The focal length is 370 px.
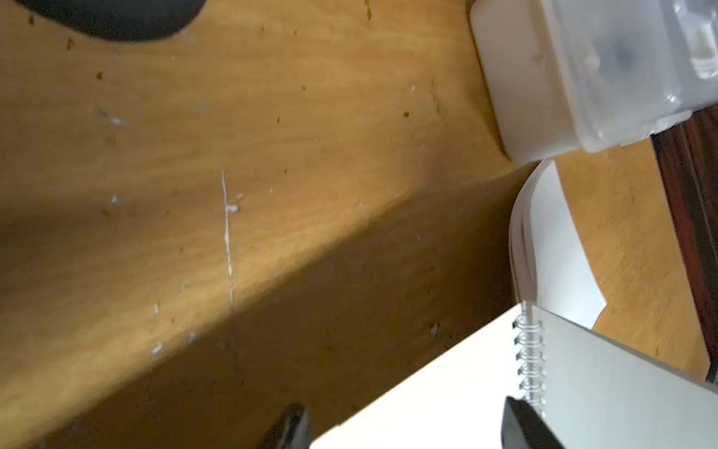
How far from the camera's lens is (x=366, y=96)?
235 millimetres

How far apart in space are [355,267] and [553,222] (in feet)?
0.742

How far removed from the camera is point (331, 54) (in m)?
0.223

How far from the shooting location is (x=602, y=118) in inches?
9.57

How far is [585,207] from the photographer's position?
386 millimetres

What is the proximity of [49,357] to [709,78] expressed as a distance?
1.384 feet

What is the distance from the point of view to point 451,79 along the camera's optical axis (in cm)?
28.7

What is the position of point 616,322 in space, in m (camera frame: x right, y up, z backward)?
(0.290, -0.102, -0.389)

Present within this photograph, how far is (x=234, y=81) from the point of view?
0.188 metres

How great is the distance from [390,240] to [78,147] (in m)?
0.155

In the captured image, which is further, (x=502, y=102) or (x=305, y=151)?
(x=502, y=102)

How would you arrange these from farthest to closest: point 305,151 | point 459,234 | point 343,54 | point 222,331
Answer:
1. point 459,234
2. point 343,54
3. point 305,151
4. point 222,331

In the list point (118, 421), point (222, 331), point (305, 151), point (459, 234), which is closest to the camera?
point (118, 421)

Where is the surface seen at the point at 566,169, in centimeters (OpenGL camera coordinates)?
(22.5, 5.6, -37.4)

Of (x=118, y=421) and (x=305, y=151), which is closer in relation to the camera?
(x=118, y=421)

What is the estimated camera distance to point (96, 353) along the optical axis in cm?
14.7

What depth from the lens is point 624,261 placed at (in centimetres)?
42.6

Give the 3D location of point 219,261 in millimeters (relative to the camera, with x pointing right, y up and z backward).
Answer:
(-62, -15, -174)

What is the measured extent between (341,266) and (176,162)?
0.307ft

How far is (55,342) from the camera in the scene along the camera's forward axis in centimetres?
14.1

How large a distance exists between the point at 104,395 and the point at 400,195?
0.559 ft

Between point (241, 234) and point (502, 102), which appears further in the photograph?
point (502, 102)
